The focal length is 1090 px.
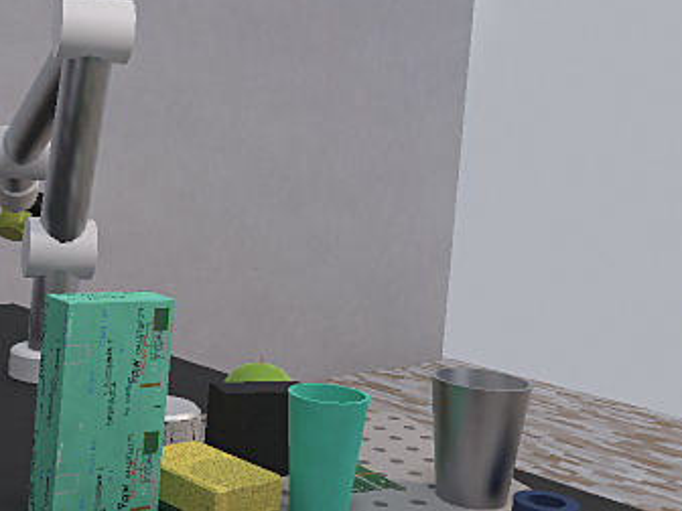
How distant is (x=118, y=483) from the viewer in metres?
0.810

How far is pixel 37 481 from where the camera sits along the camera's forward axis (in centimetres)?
79.4

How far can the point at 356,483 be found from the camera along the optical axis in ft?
3.257

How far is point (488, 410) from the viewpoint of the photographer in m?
0.941

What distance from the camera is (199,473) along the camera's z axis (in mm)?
865

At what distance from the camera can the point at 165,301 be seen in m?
0.815

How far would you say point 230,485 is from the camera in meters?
0.844

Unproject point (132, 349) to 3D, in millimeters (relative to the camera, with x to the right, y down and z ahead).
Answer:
(-153, 70, 802)

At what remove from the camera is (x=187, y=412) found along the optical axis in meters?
1.037

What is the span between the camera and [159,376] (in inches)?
32.32

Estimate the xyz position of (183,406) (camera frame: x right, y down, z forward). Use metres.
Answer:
(-0.152, 0.145, 1.057)

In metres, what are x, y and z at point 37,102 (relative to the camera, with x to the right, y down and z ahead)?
(-0.354, -0.178, 1.243)
